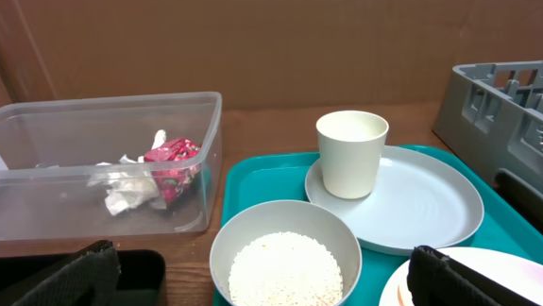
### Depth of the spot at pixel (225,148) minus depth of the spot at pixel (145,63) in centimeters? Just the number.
-9.7

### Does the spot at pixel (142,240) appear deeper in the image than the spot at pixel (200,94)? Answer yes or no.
no

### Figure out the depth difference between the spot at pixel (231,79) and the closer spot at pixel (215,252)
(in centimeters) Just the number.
34.8

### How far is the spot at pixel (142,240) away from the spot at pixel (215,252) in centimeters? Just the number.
12.1

